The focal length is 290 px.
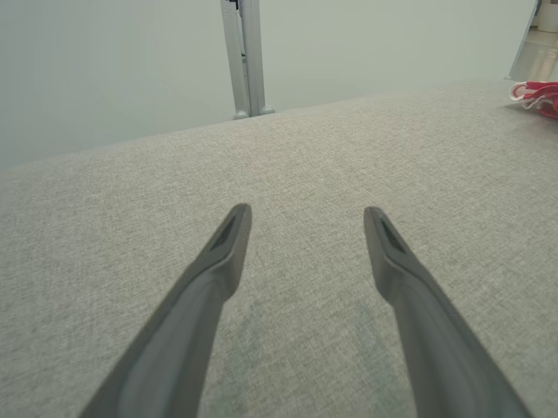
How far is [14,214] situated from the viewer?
0.188 meters

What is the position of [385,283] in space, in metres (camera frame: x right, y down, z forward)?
(0.031, 0.022, 0.082)

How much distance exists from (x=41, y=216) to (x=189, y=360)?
0.180 m

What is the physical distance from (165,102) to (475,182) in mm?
610

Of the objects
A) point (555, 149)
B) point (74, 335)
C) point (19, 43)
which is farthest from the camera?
point (19, 43)

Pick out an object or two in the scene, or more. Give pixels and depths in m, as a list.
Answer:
- metal post (245, 58): 0.640 m

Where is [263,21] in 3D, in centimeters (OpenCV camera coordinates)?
(-3.5, -40.8, 60.2)

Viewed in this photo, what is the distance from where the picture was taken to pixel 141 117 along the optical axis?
0.615 m

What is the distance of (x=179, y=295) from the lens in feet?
0.230

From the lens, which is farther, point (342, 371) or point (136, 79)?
point (136, 79)

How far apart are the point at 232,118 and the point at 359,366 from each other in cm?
66.9

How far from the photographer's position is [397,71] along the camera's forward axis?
0.814 m

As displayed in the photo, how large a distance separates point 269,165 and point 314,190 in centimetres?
4.7

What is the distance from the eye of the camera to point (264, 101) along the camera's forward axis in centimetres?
71.0

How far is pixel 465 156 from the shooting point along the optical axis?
0.223 metres

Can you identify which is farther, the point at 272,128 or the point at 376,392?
the point at 272,128

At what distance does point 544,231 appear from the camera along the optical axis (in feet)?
0.514

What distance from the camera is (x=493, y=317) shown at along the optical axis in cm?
12.0
